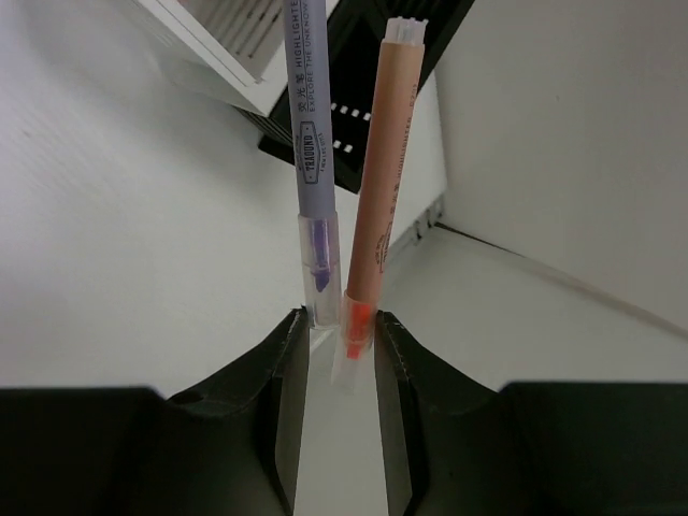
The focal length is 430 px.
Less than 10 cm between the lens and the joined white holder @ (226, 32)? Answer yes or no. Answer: no
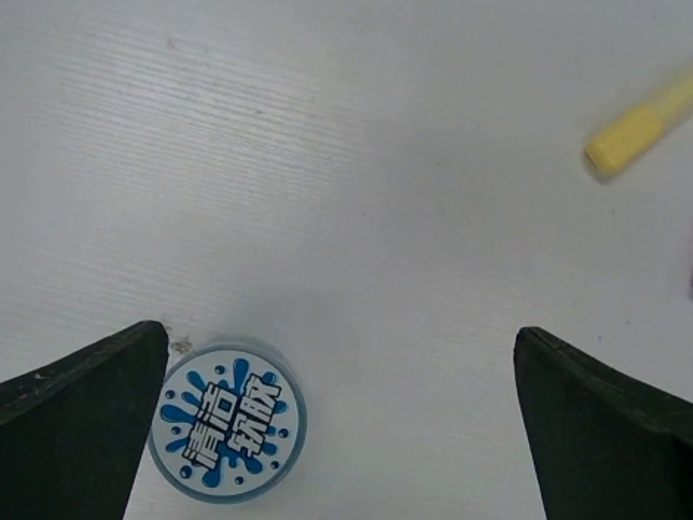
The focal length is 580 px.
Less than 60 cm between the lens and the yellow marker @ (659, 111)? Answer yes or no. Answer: yes
